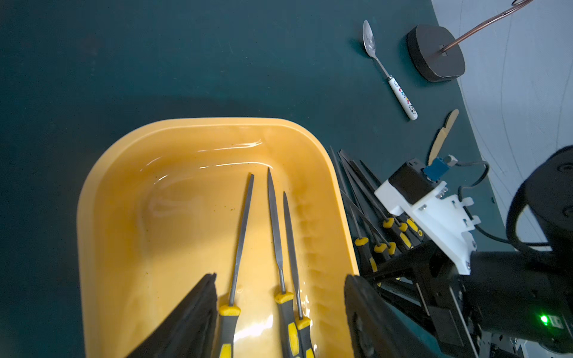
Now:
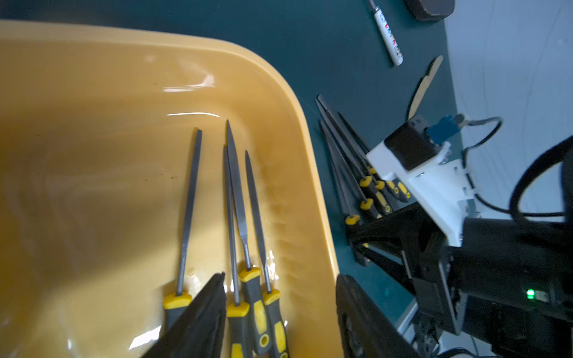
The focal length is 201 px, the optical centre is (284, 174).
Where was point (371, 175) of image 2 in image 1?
[393, 217]
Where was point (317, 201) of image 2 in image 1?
[344, 232]
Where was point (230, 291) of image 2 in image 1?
[268, 311]
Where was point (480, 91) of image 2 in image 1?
[504, 140]
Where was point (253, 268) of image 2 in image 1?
[287, 292]
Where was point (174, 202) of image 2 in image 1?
[231, 229]
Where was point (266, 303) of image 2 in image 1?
[298, 328]
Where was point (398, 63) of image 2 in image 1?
[414, 118]
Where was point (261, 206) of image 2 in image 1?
[295, 237]
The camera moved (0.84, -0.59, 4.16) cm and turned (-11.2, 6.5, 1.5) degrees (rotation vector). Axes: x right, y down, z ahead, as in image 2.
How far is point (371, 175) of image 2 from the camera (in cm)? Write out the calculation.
In image 1: (393, 217)
Lens distortion: small
Without the rotation = (393, 217) rotated by (11.2, -6.5, -1.5) degrees = (364, 174)
Disparity in x = 364 − 371 = -7 px, too small to triangulate
Depth ≈ 25.3 cm
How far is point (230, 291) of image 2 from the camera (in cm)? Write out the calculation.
In image 1: (268, 311)
Lens distortion: small, but non-square pixels can throw off triangulation
Depth ≈ 15.4 cm
